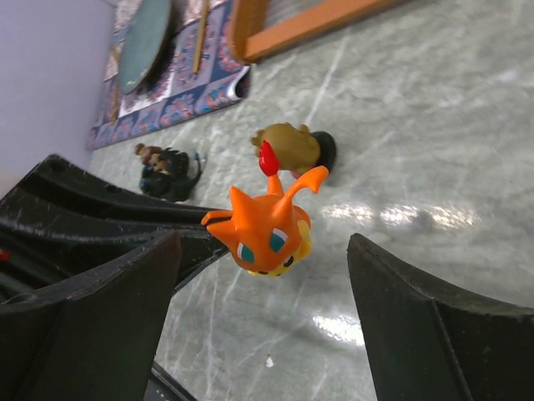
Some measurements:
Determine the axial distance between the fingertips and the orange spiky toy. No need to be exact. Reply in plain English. Measured along the approach axis, the fingertips are short of the orange spiky toy by 6 mm.
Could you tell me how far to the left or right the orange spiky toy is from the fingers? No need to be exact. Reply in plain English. The off-center distance of the orange spiky toy from the gripper centerline is 1 mm to the right.
